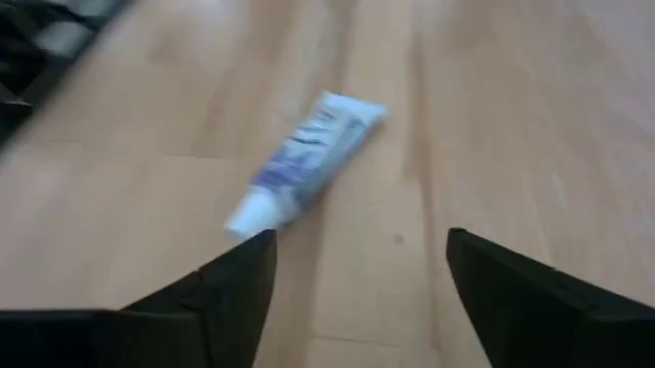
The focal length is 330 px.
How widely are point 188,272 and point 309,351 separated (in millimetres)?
62

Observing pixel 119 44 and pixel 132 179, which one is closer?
pixel 132 179

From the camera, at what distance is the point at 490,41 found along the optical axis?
21.6 centimetres

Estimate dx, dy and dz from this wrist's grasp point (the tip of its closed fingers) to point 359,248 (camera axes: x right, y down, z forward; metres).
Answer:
(0.003, 0.009, 0.032)

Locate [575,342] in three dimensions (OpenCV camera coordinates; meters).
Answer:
(0.043, 0.028, 0.057)

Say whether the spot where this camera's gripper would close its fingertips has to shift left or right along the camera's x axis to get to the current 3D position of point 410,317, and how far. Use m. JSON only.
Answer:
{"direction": "right", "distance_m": 0.021}

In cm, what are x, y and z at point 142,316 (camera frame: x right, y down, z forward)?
(-2.4, 1.7, 4.3)

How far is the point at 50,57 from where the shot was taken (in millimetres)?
203

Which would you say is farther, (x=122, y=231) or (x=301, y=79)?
(x=301, y=79)

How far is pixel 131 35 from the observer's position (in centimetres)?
25.1

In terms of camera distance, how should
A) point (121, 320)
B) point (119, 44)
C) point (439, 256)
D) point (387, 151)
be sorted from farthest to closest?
point (119, 44)
point (387, 151)
point (439, 256)
point (121, 320)

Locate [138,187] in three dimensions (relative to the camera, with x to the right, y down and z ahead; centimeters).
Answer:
(-9.8, 0.1, 16.9)

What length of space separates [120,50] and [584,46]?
0.32m

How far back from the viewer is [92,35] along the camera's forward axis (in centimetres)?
25.5

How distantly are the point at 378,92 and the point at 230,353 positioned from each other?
163 mm

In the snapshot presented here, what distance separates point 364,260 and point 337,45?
155mm

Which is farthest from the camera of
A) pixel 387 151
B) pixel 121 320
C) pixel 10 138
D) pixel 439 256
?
pixel 10 138

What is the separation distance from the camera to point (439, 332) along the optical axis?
12.1cm

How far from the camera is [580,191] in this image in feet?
0.49

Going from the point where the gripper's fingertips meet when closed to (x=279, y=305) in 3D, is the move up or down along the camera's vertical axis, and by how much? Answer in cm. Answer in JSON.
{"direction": "down", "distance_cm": 2.9}

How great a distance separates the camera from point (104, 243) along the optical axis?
15.1 centimetres

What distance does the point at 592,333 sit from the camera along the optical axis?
0.05 metres

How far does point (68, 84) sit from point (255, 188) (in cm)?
18.4

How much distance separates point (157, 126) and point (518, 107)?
207mm

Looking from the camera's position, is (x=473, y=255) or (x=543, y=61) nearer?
(x=473, y=255)

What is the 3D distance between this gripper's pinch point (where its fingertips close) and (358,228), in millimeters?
38

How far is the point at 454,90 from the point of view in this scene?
192 mm
